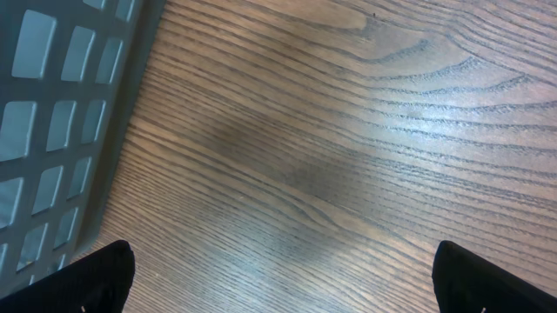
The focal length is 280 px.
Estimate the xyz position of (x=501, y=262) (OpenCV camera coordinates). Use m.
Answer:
(0.148, 0.070, 0.186)

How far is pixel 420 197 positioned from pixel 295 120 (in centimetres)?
9.9

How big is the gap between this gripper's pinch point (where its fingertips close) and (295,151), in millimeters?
111

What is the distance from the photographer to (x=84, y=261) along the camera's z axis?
74 millimetres

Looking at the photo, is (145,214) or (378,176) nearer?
(378,176)

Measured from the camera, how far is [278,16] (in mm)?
188

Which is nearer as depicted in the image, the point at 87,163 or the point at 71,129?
the point at 71,129

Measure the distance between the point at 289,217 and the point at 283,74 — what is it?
102 mm

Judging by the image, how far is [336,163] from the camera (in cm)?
19.5

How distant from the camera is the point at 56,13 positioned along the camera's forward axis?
11.3cm

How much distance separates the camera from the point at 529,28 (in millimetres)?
164

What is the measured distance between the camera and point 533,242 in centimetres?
18.1

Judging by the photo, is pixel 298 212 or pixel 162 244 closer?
pixel 298 212

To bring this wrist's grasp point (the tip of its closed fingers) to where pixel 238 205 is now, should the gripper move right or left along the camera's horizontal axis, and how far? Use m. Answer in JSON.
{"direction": "left", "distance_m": 0.030}

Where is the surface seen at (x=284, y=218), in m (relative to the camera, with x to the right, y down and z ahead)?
(0.003, 0.045, 0.208)

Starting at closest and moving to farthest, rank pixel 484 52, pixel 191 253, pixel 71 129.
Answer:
pixel 71 129, pixel 484 52, pixel 191 253

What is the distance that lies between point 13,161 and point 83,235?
10.3 cm

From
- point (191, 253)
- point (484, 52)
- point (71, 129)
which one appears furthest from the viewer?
point (191, 253)

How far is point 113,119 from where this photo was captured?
0.184 meters

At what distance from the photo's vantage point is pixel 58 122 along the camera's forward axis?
0.137 metres

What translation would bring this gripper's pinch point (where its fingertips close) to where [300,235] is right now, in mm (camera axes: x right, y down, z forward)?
(16, 23, 112)

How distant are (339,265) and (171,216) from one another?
0.444 ft

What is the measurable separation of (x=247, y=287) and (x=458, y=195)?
6.56 inches

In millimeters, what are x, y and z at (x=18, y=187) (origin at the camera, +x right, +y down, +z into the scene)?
(-124, 14, 133)

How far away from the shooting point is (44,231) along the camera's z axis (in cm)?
15.8

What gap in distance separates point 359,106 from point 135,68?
15.2cm

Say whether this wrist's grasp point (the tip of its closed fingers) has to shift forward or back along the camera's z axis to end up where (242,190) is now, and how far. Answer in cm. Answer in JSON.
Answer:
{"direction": "forward", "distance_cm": 11.5}
